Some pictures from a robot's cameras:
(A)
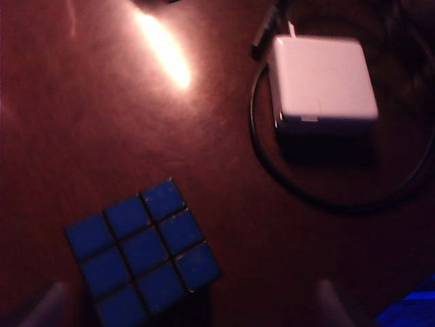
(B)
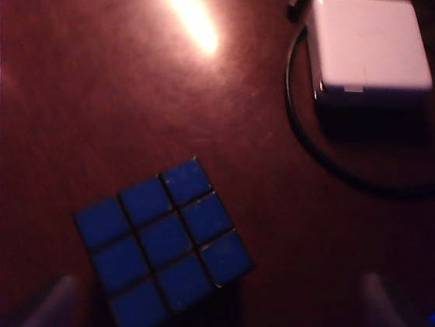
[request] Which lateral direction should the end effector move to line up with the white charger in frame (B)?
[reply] right
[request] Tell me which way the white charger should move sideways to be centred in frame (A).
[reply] left
